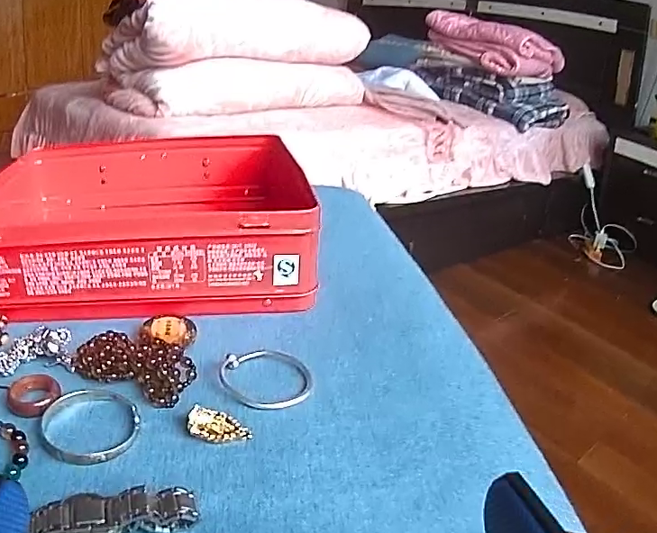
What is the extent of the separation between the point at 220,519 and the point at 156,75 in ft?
4.151

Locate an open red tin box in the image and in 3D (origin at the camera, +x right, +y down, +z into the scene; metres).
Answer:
(133,243), at (-0.115, -0.015, 0.316)

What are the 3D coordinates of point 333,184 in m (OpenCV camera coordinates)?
(0.012, -0.192, 1.283)

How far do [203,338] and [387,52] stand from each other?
259.3cm

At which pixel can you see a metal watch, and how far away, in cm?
(111,518), 18.4 cm

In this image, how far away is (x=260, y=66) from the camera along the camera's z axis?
1358 millimetres

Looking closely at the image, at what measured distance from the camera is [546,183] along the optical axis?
1878 millimetres

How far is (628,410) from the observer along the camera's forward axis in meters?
1.114

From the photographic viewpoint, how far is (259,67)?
1352 mm

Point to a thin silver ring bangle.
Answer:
(264, 380)

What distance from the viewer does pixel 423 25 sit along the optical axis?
9.540 ft

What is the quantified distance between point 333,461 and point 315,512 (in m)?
0.032

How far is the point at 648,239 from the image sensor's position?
1901mm

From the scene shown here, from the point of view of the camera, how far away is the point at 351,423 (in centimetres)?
26.2

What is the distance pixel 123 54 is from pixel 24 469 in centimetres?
137.6

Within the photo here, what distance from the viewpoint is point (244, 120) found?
1.284m

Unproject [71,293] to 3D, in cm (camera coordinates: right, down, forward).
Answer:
(-16.0, 1.4, 32.0)

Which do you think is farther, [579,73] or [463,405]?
[579,73]

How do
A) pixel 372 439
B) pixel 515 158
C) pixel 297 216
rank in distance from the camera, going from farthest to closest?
1. pixel 515 158
2. pixel 297 216
3. pixel 372 439

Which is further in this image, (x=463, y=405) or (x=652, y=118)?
(x=652, y=118)

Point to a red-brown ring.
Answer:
(32,393)
